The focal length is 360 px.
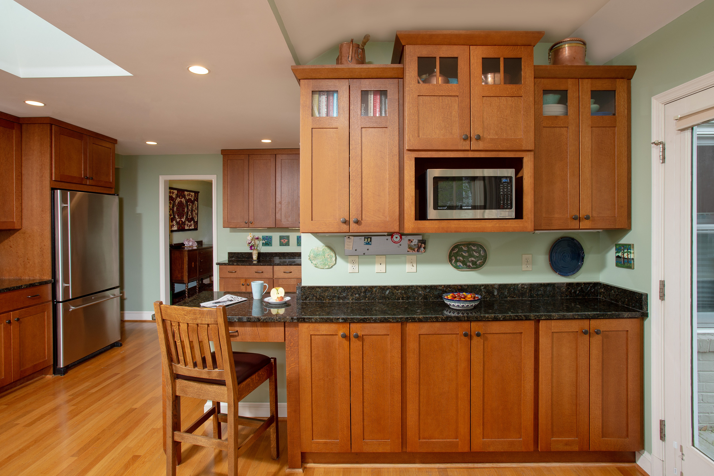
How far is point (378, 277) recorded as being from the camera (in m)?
2.38

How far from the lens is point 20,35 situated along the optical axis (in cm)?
243

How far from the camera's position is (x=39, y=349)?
3.28 meters

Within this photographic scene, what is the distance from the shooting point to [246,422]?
217 centimetres

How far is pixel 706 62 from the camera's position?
1.65 metres

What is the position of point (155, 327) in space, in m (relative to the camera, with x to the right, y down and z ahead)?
(-2.69, 1.20, 4.84)

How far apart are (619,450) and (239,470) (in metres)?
2.12

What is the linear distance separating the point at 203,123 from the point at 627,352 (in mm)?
3780

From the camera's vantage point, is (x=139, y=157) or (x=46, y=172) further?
(x=139, y=157)

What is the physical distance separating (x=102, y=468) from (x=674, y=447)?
121 inches

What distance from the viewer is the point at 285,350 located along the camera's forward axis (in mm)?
2305

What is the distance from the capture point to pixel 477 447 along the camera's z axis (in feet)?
6.55

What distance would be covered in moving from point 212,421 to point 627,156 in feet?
10.2

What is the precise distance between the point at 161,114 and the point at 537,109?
9.85 ft

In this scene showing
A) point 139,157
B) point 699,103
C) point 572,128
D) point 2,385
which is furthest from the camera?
point 139,157

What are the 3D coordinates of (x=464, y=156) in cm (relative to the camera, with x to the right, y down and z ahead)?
(59, -45, 201)

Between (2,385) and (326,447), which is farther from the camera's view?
(2,385)

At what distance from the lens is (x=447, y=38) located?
1.94m

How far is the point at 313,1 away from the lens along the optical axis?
1799mm

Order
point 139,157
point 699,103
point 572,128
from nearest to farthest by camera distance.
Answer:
point 699,103 < point 572,128 < point 139,157

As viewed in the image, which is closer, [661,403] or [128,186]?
[661,403]

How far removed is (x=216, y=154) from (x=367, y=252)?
3543mm

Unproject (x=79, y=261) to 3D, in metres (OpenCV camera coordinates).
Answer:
(-2.73, 0.23, 3.58)
